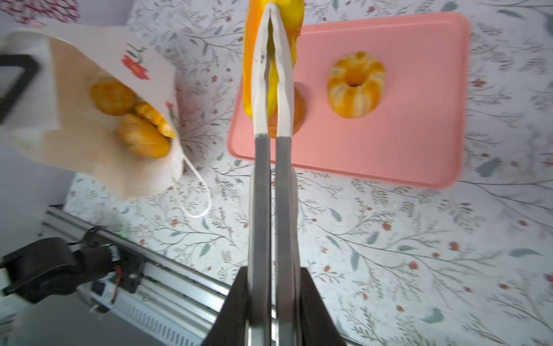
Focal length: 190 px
Going by depth from the camera, is the spot at (365, 76) the nearer one relative to the spot at (187, 262)? Return a boolean.
true
Judging by depth only, is the spot at (385, 172) nearer to the viewer than the spot at (212, 145)? Return a boolean.
true
Camera-to-spot at (436, 152) range?
Estimated at 28.4 centimetres.
Measure how far the spot at (478, 214) and the spot at (365, 76) are from each other.
That's roughly 23.6 centimetres.
Need depth of the spot at (421, 263) from the camera.
Its depth is about 26.8 centimetres.
How far is the spot at (478, 214) from where the picture was taken?
Roughly 25.8 centimetres from the viewpoint.
How long would a straight line from the spot at (187, 262) to the spot at (436, 152) be?
About 46.6 centimetres, straight-line.
